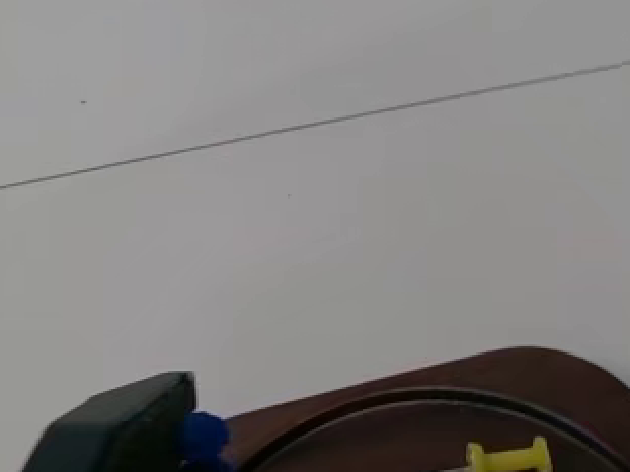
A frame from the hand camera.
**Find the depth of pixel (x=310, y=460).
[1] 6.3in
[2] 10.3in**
1

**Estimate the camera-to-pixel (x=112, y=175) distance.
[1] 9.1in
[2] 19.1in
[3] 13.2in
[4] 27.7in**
1

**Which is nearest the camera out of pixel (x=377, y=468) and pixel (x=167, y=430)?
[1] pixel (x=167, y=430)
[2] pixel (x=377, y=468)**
1

